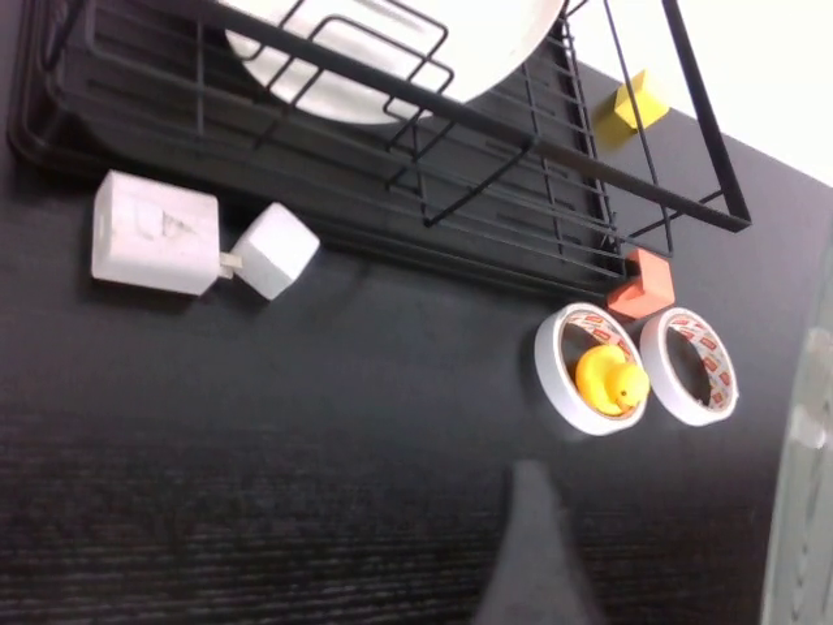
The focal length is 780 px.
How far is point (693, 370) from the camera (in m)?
0.658
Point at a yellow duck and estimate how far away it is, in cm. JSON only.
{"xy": [612, 378], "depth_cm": 54.5}
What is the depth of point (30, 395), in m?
0.347
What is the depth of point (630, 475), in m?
0.552
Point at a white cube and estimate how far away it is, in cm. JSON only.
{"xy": [276, 251], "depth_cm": 42.9}
